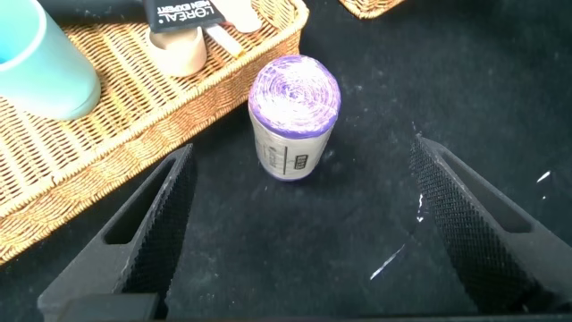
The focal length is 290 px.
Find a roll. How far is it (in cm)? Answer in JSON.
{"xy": [295, 97], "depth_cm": 19.6}
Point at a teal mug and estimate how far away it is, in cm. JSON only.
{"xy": [50, 86], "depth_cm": 24.1}
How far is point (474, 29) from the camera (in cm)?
37.4
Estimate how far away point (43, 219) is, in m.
0.246
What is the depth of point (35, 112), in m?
0.265
